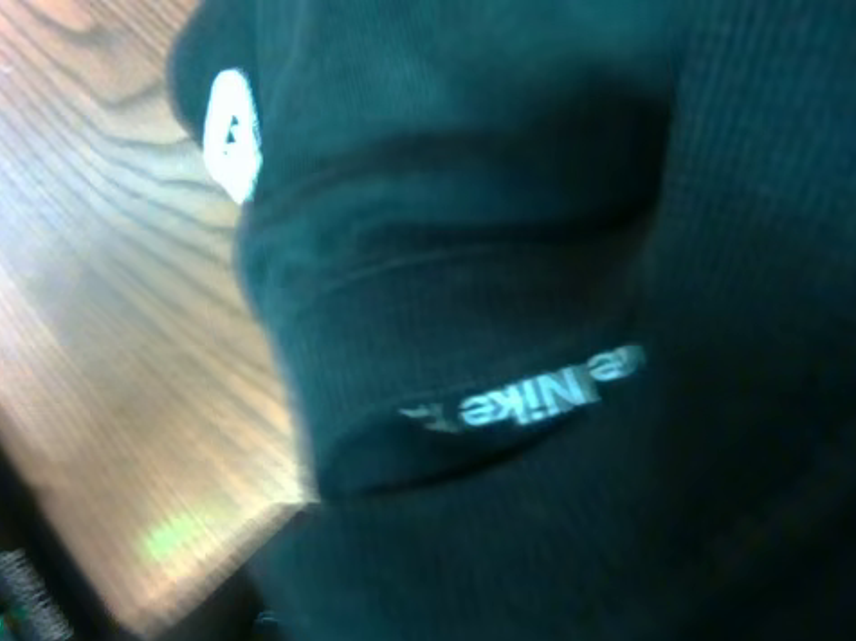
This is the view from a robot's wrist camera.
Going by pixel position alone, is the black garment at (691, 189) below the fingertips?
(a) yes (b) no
b

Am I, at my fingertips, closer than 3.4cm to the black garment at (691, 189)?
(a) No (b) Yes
a

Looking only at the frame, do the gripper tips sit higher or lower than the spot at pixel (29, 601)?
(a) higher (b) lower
a

